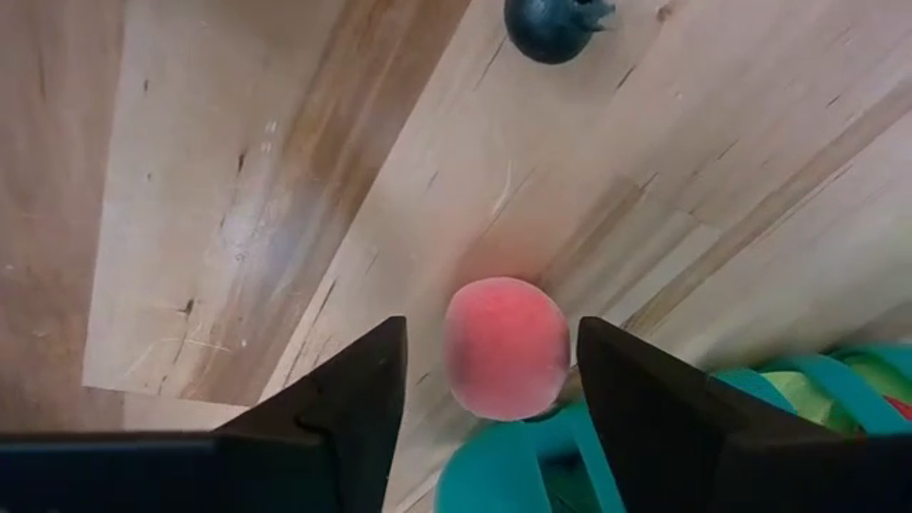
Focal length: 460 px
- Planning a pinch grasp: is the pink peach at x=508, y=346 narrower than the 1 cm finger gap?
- No
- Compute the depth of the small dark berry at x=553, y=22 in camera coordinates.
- Approximately 7 cm
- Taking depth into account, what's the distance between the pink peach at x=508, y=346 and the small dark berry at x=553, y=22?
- Approximately 6 cm
